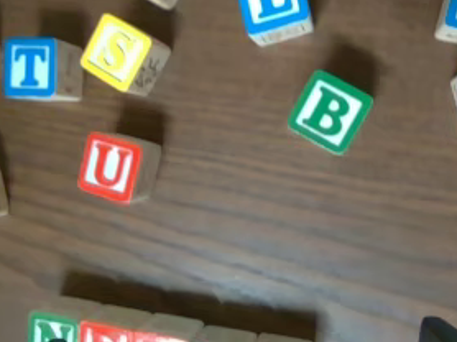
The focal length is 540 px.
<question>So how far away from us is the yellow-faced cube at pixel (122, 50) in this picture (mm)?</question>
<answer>~266 mm</answer>
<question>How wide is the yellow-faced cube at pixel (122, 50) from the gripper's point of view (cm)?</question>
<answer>~4.0 cm</answer>
